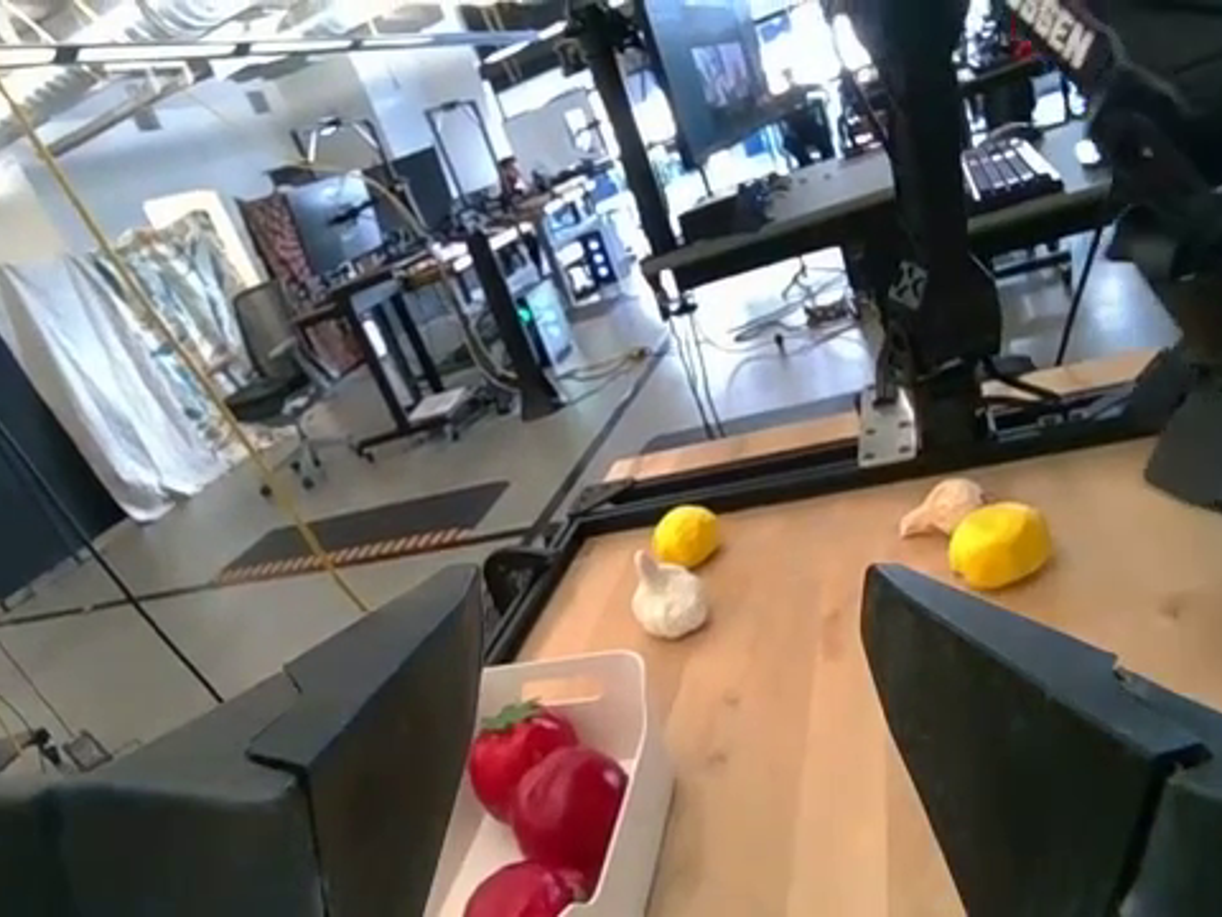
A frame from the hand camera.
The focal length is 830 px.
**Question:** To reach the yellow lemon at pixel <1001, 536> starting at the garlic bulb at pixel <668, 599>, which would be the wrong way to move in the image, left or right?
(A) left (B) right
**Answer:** A

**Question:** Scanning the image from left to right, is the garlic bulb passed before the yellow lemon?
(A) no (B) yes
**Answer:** B

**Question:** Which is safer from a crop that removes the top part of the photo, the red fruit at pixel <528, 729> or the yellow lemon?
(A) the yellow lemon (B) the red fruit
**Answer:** B

